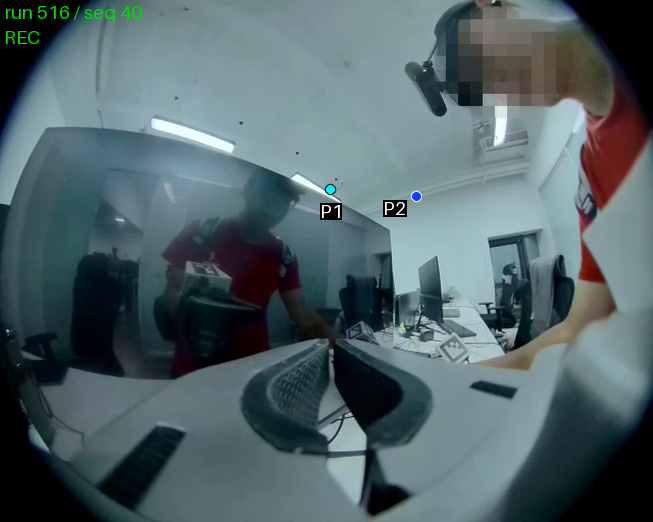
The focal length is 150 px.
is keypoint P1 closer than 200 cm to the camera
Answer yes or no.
No

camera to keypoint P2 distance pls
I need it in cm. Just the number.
284

